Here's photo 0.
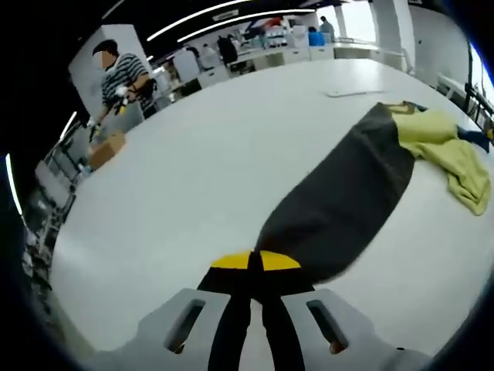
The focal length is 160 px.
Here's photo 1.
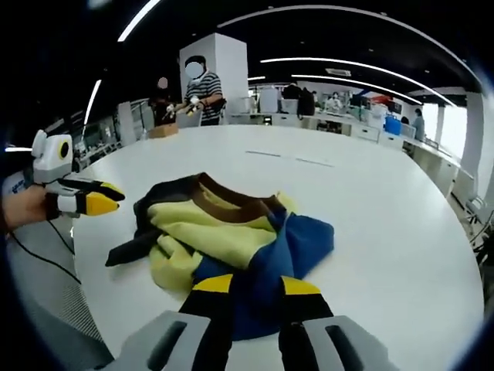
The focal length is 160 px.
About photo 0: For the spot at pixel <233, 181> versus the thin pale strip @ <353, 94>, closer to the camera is the spot at pixel <233, 181>.
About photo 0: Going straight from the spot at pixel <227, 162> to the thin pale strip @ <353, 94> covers 15.7 in.
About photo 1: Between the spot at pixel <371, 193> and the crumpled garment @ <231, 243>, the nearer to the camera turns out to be the crumpled garment @ <231, 243>.
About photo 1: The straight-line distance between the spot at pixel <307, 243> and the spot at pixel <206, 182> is 6.4 in.
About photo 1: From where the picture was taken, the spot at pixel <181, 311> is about 2.4 in away.
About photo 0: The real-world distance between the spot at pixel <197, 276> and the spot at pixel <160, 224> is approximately 5.2 in.
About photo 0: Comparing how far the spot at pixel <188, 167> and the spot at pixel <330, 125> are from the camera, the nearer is the spot at pixel <330, 125>.
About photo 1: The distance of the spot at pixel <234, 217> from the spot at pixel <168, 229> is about 3.5 in.
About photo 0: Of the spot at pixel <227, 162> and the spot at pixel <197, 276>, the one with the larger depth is the spot at pixel <227, 162>.
